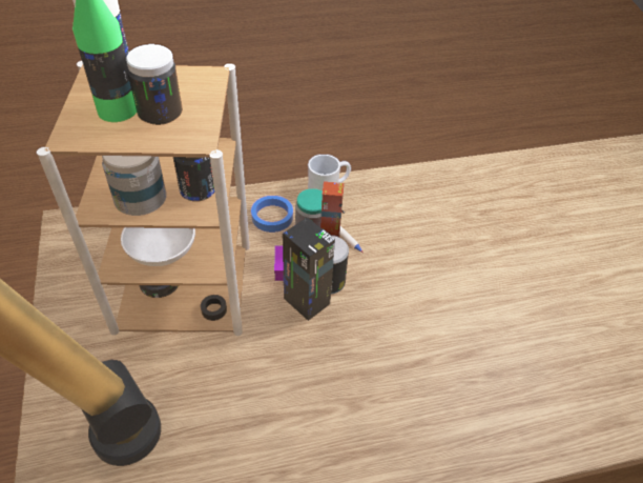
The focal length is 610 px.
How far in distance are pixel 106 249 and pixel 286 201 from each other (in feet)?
1.460

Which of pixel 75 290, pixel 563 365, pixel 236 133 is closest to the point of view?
pixel 236 133

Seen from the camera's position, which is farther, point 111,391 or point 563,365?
point 563,365

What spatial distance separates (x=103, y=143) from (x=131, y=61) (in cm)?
12.4

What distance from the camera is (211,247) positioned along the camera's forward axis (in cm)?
114.9

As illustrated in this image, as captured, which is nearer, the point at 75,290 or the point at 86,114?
the point at 86,114

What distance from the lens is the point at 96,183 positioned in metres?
1.038

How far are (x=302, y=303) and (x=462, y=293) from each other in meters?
0.350

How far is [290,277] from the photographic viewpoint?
118.9 centimetres

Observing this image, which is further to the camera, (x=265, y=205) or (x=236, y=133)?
(x=265, y=205)

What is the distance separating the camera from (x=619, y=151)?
64.28 inches

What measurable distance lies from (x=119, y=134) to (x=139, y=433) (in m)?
0.499

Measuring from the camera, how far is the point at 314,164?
1.451 meters

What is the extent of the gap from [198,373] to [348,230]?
476 mm

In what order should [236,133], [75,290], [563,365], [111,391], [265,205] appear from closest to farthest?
[111,391] < [236,133] < [563,365] < [75,290] < [265,205]

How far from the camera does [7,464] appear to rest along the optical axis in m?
1.859

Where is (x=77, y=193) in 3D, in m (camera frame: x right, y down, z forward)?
(-1.065, -0.211, 2.651)

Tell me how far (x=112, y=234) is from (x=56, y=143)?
12.50 inches

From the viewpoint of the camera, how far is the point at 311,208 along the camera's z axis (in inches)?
51.07

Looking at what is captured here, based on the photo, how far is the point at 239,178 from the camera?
1.194m

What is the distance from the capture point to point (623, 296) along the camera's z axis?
1.303m

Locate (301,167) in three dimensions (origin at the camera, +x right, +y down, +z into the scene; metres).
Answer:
(-0.095, -0.340, 2.810)

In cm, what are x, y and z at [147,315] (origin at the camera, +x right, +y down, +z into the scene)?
(-35.0, 14.8, 122.3)
